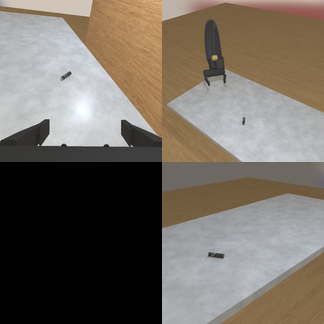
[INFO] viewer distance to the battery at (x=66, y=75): 15.9 inches
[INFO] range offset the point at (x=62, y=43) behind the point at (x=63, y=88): 10.3 inches
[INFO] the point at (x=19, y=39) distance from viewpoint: 22.8 inches
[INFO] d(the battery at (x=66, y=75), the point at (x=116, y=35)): 25.0 inches
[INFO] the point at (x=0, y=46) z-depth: 19.8 inches
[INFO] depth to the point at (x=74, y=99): 13.6 inches
